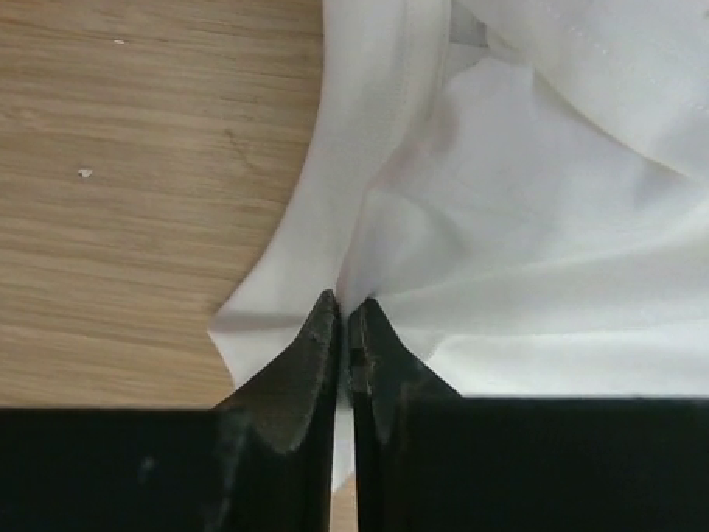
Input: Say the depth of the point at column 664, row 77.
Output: 128 millimetres.
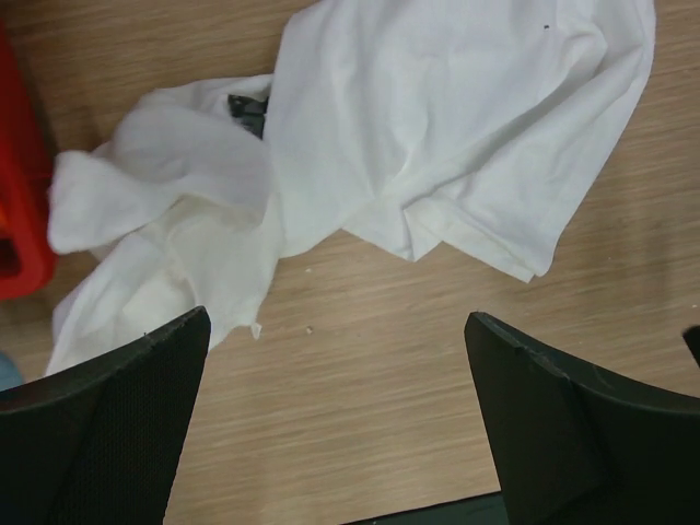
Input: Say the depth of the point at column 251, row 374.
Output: 387 millimetres.
